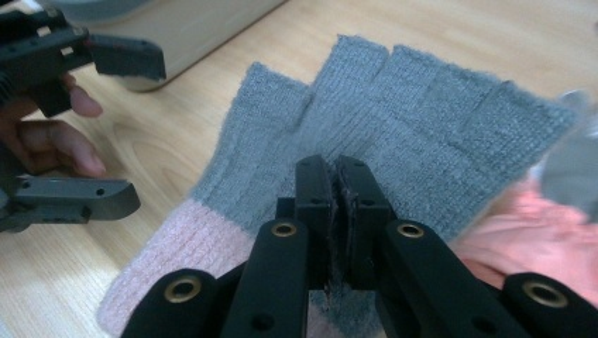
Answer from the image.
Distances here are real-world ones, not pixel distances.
- straight-line distance the spot at pixel (382, 206) to the spot at pixel (62, 313): 21 centimeters
- farther one between the spot at pixel (567, 171) and the spot at pixel (525, 162): the spot at pixel (567, 171)
- the spot at pixel (563, 218) to the spot at pixel (567, 171) dist: 4 centimeters
